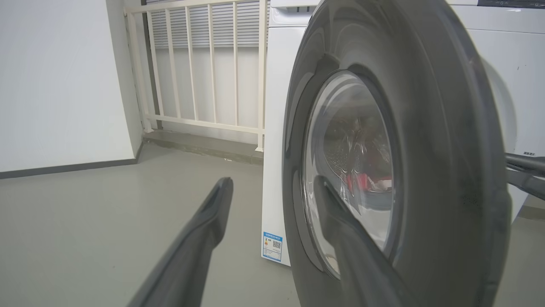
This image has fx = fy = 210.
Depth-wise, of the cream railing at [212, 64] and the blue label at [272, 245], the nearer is the blue label.
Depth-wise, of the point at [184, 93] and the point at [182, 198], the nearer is the point at [182, 198].
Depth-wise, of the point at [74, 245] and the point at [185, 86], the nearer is the point at [74, 245].
